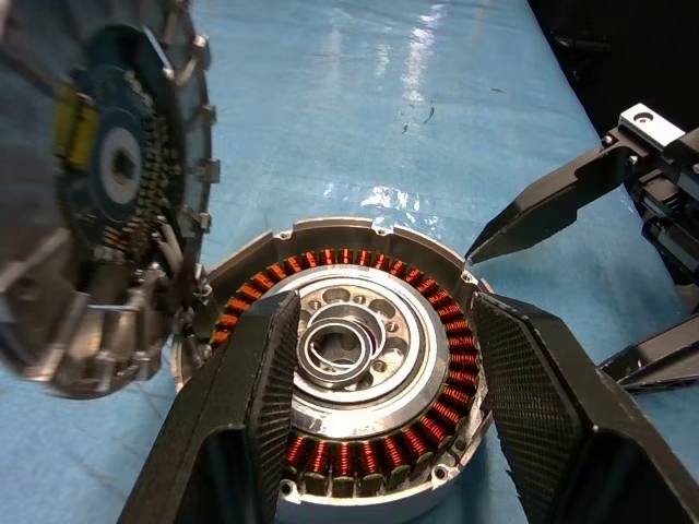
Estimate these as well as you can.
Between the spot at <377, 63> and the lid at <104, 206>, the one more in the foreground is the lid at <104, 206>.
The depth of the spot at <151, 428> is 0.132m.
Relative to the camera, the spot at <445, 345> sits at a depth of 0.125m.
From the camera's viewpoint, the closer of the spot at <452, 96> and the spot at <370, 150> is the spot at <370, 150>.
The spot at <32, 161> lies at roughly 0.064m from the camera.
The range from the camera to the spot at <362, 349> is 0.124m.
